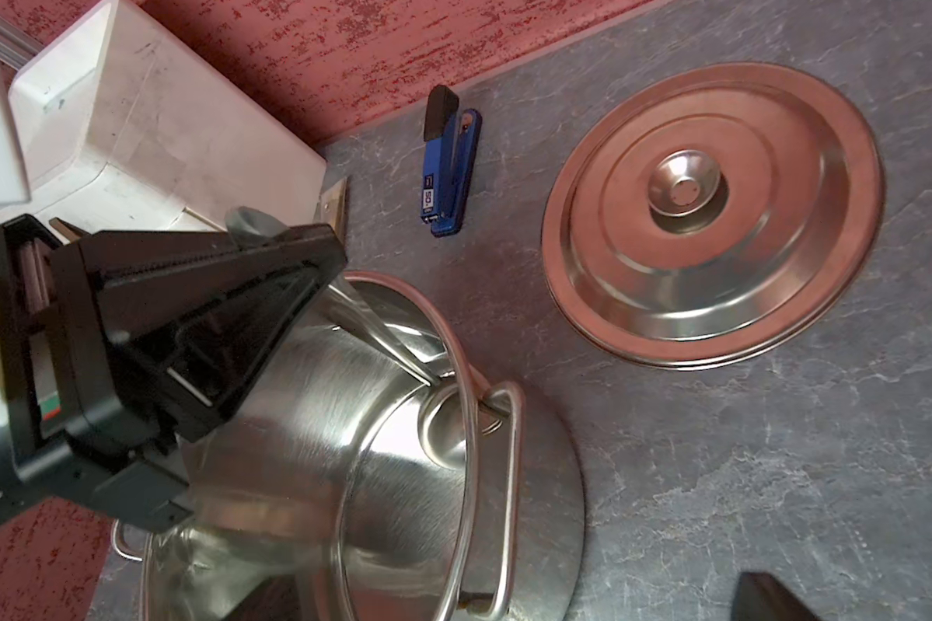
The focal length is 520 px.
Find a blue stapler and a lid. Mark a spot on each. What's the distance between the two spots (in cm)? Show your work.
Blue stapler: at (452, 126), depth ≈ 57.3 cm
Lid: at (712, 216), depth ≈ 40.1 cm
Difference in the image plane ≈ 24.8 cm
Depth difference = 57.3 − 40.1 = 17.2 cm
Straight-line distance = √(difference in the image plane² + depth difference²) = √(24.8² + 17.2²) = 30.2 cm
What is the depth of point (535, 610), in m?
0.320
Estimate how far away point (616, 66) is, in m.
0.536
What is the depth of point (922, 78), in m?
0.379
